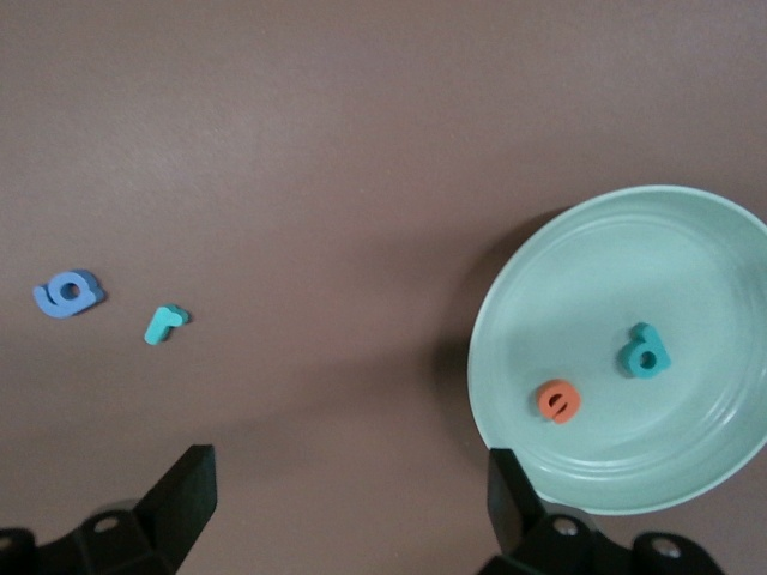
> How far apart sideways are the gripper tips and the mint-green plate seen at x=664, y=256, and in what direction in cm?
Should be 17.6 cm right.
> How far forward must the end effector still travel before its fingertips draw even with the mint-green plate seen at x=664, y=256 in cm?
11.5 cm in the pointing direction.
> Up or down, going by the wrist camera, to point the end effector at the mint-green plate seen at x=664, y=256?
Move up in the image.
